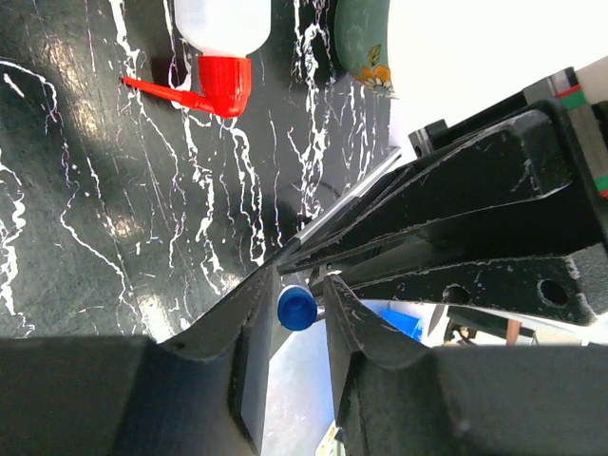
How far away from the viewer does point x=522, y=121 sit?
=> That's 9 cm.
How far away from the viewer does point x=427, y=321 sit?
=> That's 86 cm.
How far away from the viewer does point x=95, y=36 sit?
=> That's 20 cm.
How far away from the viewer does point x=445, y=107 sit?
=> That's 65 cm.
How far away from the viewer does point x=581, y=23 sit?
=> That's 51 cm.
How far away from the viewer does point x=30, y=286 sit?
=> That's 20 cm.
